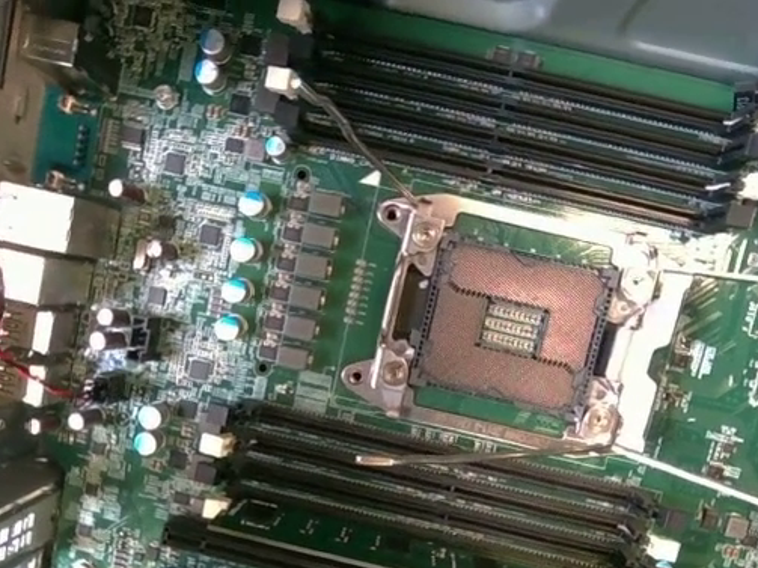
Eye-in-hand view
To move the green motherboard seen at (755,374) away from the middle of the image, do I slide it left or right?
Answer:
right
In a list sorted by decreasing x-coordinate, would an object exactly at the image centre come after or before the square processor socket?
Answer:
after
